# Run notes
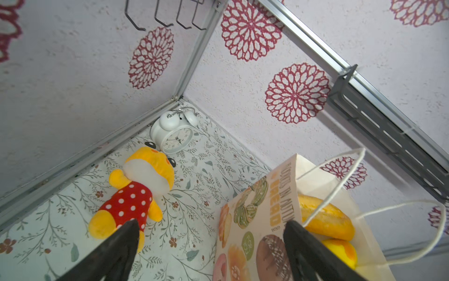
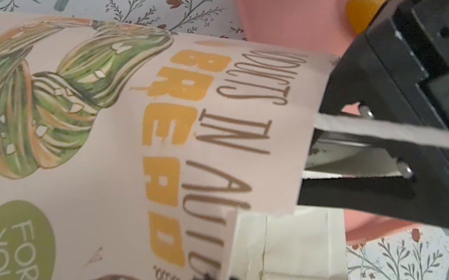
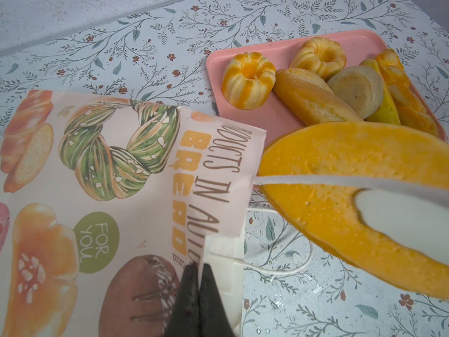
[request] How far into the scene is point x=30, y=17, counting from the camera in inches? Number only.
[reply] 12.7
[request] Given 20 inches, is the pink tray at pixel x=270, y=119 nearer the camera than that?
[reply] yes
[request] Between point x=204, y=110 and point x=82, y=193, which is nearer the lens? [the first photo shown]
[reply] point x=82, y=193
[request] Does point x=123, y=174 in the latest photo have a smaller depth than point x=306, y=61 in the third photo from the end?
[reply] yes
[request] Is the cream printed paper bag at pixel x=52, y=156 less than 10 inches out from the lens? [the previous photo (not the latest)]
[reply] yes
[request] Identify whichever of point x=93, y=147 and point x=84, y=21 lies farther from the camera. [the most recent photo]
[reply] point x=84, y=21
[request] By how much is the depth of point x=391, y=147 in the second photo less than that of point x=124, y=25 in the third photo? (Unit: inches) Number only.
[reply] 9.3
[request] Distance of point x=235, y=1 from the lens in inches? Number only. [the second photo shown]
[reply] 14.9
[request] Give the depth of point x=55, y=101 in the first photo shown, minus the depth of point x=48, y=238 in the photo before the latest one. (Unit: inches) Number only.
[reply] 5.1
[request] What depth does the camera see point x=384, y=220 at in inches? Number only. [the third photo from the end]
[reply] 27.1
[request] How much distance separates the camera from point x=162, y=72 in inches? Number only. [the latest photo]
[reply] 14.0
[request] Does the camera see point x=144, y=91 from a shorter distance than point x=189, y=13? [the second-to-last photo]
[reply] yes
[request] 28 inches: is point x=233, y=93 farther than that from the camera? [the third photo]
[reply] no
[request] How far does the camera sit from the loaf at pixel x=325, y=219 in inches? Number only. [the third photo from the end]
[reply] 10.2
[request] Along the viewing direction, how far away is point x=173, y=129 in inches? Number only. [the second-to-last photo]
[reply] 4.9
